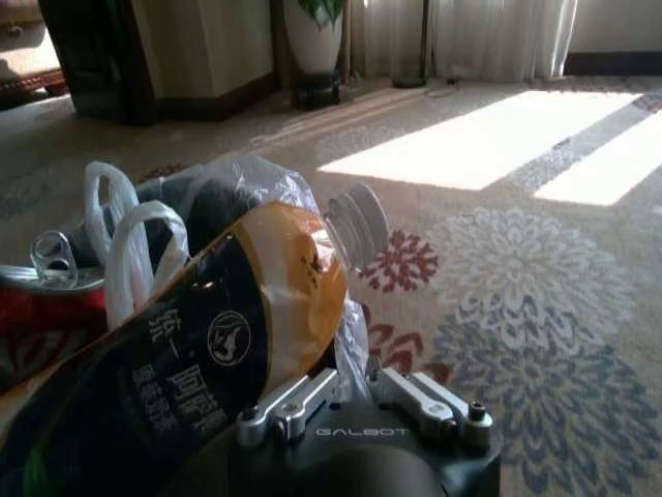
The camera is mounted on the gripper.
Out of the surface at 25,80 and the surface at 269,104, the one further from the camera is the surface at 25,80.
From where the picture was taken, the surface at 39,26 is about two hundred sixty-six centimetres away.
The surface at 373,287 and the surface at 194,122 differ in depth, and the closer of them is the surface at 373,287.
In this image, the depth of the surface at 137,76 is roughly one hundred seventy-eight centimetres.
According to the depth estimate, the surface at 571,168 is one hundred eight centimetres from the camera.
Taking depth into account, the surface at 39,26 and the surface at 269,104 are two hundred sixteen centimetres apart.
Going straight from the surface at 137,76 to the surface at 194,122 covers thirty-four centimetres.
